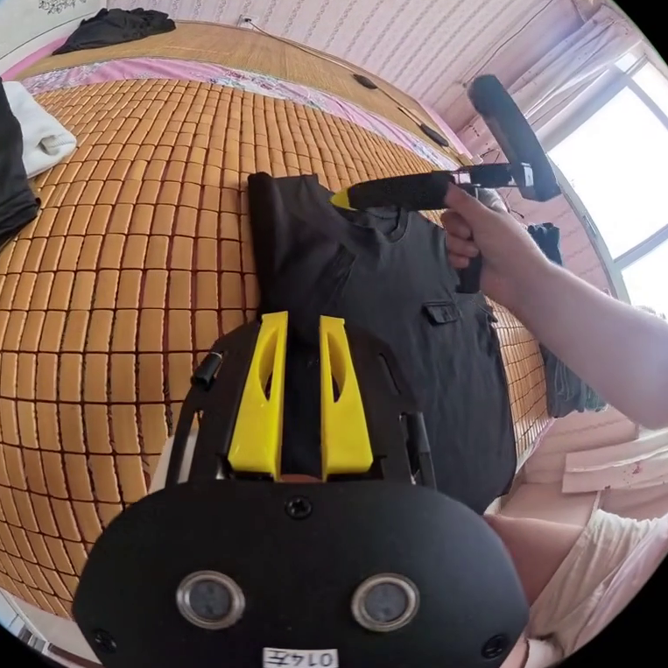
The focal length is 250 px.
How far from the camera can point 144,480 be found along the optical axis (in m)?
0.124

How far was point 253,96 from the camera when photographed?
1.056 ft

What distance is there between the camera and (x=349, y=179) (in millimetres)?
351

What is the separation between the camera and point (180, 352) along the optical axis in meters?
0.165

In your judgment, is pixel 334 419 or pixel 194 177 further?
pixel 194 177

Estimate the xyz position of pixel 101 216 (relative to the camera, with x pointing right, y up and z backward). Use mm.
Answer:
(-218, 107, -148)

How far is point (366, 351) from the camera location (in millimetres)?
100

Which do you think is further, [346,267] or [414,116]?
[414,116]

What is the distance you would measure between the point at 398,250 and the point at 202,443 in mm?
345

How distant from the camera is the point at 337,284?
261 millimetres

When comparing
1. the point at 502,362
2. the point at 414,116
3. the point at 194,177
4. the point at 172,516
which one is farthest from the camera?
the point at 414,116

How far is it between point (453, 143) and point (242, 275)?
132.7cm

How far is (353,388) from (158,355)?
154 mm

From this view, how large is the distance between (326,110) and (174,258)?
526 mm

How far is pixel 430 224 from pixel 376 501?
0.469 m

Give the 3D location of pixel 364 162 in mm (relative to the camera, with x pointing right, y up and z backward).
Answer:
(65, 320, -393)

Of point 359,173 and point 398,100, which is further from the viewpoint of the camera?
point 398,100

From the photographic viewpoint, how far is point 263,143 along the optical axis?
0.934 ft

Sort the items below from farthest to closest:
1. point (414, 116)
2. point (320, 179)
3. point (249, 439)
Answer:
point (414, 116) → point (320, 179) → point (249, 439)

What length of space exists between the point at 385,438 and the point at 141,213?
266mm

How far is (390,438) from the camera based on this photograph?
0.070 m

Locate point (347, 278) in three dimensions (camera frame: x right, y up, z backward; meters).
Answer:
(0.015, 0.062, -0.272)

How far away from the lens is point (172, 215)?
187mm
